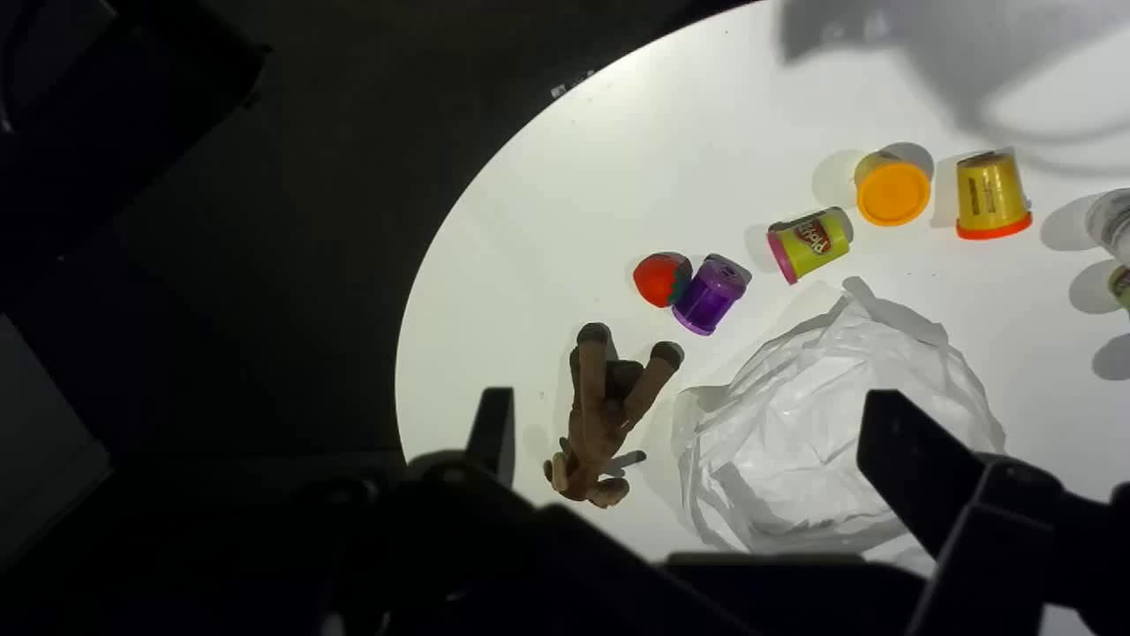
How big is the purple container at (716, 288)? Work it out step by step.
Physical span ≈ 6.9 cm
Edge pixels: (687, 328), (732, 266)
Apparent span = √((732 − 687)² + (328 − 266)²) = 77 px
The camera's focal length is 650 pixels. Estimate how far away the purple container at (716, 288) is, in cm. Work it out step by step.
Distance = focal length × physical span ÷ apparent span = 650 × 6.9 ÷ 77 = 58.2 cm
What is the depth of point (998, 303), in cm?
57.4
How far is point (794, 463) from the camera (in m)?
0.699
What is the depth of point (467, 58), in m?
1.313
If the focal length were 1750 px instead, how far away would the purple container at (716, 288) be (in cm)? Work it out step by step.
Distance = focal length × physical span ÷ apparent span = 1750 × 6.9 ÷ 77 = 156.8 cm
